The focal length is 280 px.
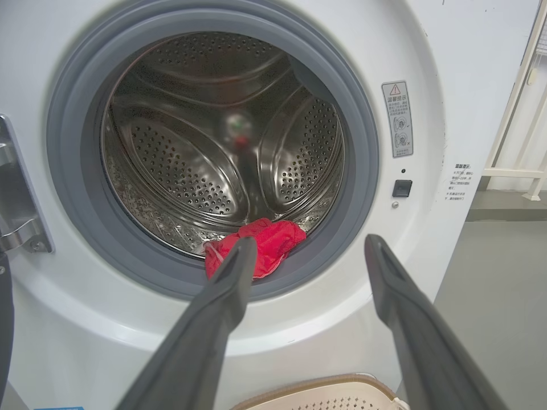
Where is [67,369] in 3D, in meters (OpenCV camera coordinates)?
(-0.270, 0.217, 0.377)

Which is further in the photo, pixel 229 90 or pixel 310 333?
pixel 229 90

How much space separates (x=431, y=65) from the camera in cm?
25.9

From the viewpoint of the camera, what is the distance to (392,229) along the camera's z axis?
1.153ft

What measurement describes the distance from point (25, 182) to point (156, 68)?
38.7 cm

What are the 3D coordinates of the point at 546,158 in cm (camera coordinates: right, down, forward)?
(154.4, -27.5, 135.8)

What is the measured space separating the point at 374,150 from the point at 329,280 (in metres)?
0.189

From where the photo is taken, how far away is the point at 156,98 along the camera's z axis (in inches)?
24.29

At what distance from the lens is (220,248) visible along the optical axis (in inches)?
16.68

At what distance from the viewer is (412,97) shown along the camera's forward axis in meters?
0.285

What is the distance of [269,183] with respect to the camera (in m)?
0.677

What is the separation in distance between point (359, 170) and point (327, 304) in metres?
0.205

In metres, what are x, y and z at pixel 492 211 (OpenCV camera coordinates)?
(1.150, 0.032, 1.305)

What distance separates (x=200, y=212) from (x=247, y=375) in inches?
16.30

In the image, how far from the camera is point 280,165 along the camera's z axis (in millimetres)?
658

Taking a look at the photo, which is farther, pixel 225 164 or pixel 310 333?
pixel 225 164

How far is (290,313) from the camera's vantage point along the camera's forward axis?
39.7 cm

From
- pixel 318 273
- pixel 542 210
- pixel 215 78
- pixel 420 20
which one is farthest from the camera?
pixel 542 210

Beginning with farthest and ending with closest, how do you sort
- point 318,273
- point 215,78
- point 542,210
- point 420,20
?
point 542,210 > point 215,78 > point 318,273 > point 420,20

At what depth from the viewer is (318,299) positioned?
39.1 cm

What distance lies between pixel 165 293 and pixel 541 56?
192.4 cm

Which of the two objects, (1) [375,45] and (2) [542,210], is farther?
(2) [542,210]

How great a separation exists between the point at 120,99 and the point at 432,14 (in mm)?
585
